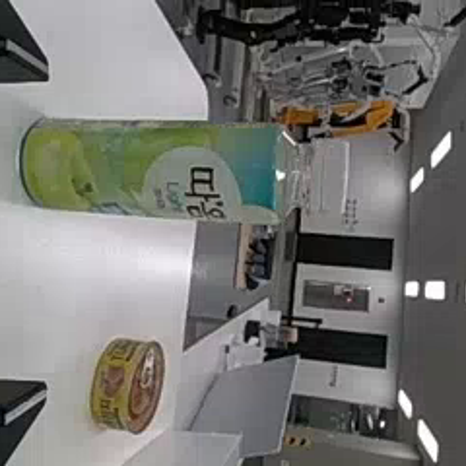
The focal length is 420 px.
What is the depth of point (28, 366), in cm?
26.4
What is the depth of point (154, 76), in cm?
40.0
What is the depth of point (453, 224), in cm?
655.1
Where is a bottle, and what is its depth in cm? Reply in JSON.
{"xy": [146, 169], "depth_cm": 21.9}
